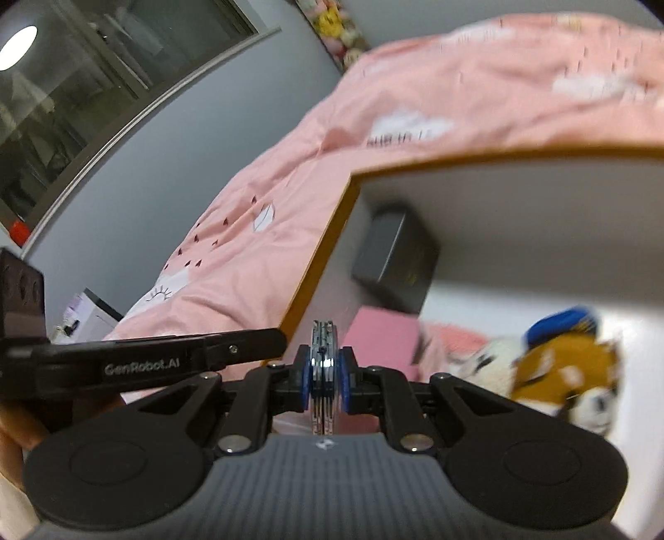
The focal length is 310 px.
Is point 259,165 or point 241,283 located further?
point 259,165

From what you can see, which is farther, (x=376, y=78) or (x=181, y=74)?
(x=181, y=74)

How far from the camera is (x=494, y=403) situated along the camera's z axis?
6.9cm

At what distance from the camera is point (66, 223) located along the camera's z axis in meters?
0.927

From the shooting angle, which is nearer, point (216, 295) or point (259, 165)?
point (216, 295)

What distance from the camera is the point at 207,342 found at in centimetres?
14.2

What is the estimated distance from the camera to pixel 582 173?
5.25 inches

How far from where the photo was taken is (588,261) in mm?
184

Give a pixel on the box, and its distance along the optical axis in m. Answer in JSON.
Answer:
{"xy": [324, 249], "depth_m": 0.243}

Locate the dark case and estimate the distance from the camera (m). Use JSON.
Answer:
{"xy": [394, 259], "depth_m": 0.242}

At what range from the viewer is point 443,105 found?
39.7 cm

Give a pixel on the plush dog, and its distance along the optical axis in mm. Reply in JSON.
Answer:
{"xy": [569, 369], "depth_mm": 116}

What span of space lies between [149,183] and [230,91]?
2.117ft

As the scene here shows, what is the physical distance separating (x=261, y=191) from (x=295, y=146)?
105 mm

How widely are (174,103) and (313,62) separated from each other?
0.983 meters

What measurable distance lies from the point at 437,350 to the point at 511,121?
313 millimetres

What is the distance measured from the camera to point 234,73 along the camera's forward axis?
4.371 ft

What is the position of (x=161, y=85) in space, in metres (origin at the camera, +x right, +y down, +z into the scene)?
(-0.818, -0.962, 1.159)

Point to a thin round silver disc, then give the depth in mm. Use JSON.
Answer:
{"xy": [324, 344], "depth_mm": 123}

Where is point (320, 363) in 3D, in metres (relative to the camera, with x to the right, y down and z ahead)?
(-0.002, 0.032, 0.116)

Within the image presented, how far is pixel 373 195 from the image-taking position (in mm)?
266
